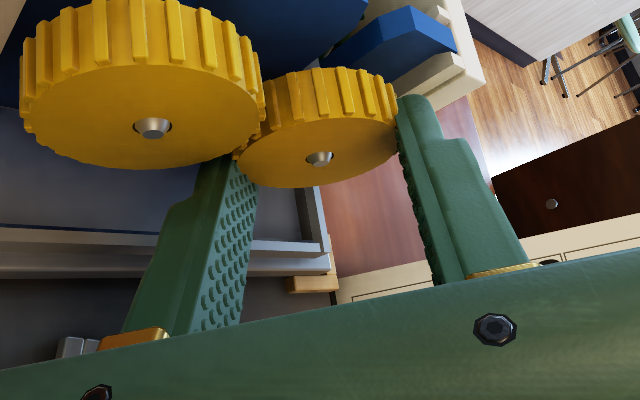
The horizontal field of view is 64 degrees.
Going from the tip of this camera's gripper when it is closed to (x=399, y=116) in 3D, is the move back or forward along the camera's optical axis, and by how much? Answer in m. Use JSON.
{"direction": "back", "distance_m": 0.019}

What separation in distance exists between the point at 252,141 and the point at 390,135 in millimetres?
37

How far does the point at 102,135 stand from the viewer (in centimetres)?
11.0

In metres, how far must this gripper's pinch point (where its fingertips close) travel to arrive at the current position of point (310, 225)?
0.051

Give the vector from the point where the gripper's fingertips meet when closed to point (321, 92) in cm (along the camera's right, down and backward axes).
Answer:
(0.0, -1.0, 2.9)

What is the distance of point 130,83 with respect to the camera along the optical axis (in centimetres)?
9.4

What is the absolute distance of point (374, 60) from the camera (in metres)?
0.146

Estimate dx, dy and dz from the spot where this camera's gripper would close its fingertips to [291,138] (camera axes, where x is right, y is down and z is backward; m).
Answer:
(-0.007, 0.000, 0.023)

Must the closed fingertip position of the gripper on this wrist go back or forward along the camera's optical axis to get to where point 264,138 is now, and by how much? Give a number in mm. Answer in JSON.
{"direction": "back", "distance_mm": 25}

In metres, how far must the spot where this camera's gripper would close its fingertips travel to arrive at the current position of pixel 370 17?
0.057

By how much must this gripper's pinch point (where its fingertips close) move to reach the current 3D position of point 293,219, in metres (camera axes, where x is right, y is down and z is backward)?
(-0.011, 0.023, -0.048)

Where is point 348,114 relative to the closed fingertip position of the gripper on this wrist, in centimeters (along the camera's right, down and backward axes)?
(0.7, -0.5, 2.9)

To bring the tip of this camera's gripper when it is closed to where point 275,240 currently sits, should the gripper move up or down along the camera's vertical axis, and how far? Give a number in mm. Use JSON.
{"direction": "down", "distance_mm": 30}

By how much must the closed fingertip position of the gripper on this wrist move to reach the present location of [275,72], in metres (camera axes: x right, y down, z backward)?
(-0.013, -0.020, 0.009)

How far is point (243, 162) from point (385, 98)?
0.041 metres

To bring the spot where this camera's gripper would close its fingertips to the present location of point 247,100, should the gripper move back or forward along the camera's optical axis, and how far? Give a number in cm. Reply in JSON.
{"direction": "back", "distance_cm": 4.5}

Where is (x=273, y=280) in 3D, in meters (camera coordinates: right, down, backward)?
(-0.018, 0.031, -0.195)

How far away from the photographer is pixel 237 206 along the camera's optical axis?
134 mm

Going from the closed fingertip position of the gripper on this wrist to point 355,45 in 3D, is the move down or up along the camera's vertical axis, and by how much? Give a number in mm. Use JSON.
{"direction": "up", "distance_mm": 29}

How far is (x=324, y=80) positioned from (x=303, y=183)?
44 mm
